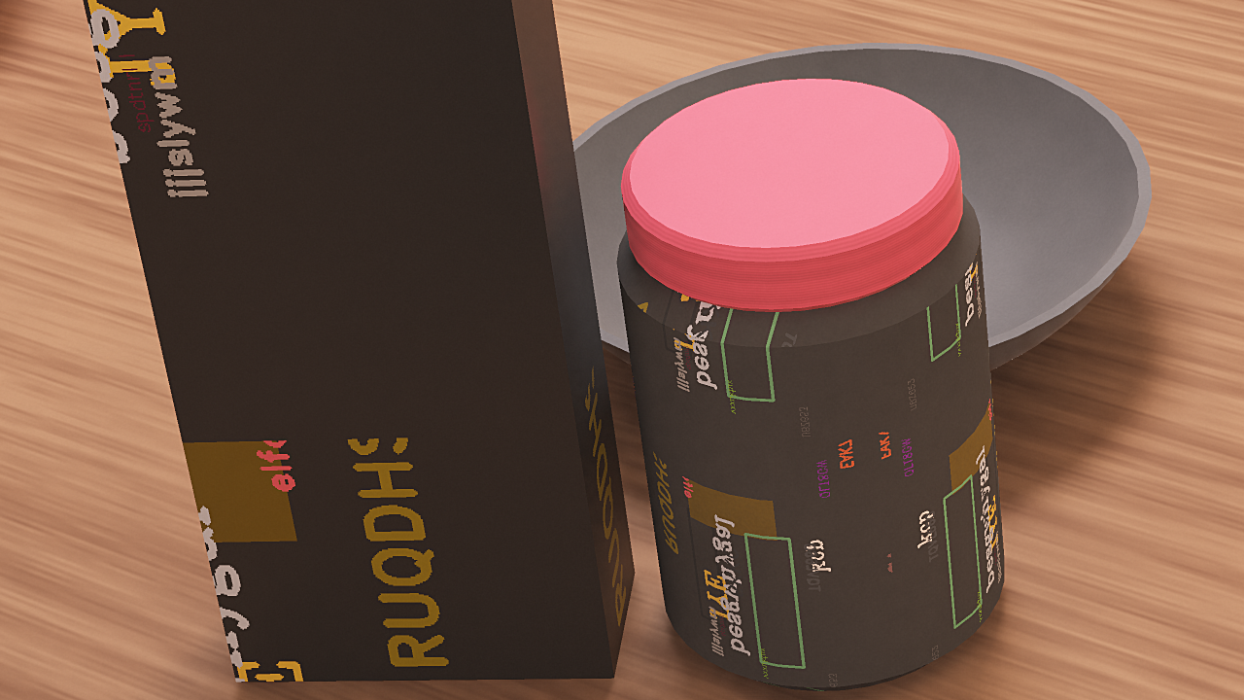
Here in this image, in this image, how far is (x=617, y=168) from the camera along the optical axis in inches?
36.26

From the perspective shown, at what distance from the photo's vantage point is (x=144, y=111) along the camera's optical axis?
725mm

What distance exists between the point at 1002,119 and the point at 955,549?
0.612 feet

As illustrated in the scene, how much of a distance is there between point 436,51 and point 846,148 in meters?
0.09

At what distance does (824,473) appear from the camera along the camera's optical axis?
74.2 cm

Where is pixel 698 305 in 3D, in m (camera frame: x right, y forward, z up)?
(0.015, 0.733, 0.009)

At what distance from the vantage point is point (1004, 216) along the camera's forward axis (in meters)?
0.91

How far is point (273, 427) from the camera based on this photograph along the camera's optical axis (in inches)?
30.12

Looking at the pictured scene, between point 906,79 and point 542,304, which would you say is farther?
point 906,79

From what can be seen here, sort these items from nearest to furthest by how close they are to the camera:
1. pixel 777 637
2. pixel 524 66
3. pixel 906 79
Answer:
pixel 524 66, pixel 777 637, pixel 906 79

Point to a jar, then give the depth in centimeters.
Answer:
(812, 382), 73.0 centimeters

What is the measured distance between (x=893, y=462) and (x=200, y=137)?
15.2cm

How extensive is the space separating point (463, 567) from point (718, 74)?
203 mm

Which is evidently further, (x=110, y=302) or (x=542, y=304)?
(x=110, y=302)

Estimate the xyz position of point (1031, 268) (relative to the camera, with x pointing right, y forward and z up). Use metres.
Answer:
(0.098, 0.893, 0.019)

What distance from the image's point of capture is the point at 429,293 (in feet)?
2.43

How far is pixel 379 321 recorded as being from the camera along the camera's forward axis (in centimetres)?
74.6

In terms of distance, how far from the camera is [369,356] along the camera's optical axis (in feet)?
2.47
